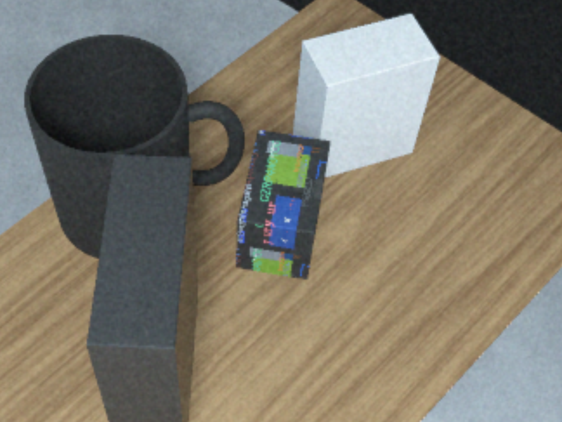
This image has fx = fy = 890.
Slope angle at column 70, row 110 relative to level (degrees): 89
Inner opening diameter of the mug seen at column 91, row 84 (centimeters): 8.2
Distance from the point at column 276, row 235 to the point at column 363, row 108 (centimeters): 9.8
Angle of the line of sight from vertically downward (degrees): 35
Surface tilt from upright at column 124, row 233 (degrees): 90
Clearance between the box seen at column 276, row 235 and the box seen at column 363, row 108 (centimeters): 0.7
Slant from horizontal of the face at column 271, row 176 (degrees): 0
